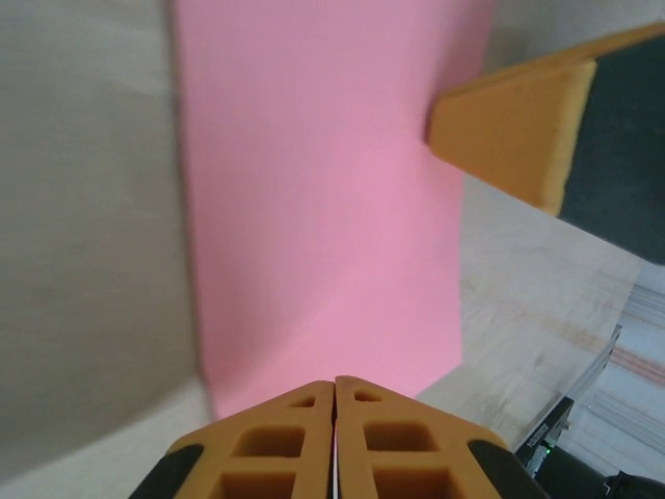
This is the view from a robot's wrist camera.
| shallower of the paper seen at (323, 208) and the spot at pixel (557, 356) | The paper seen at (323, 208). |
| camera proximity the spot at pixel (223, 372) vs the spot at pixel (573, 384) | The spot at pixel (223, 372). |
| range to the spot at pixel (600, 148) | 4 in. |
| the spot at pixel (203, 216) distance from viewpoint | 3 in. |
| the paper seen at (323, 208) to the spot at pixel (573, 384) dist | 21 in. |
| the spot at pixel (468, 221) depth estimate | 6 in. |
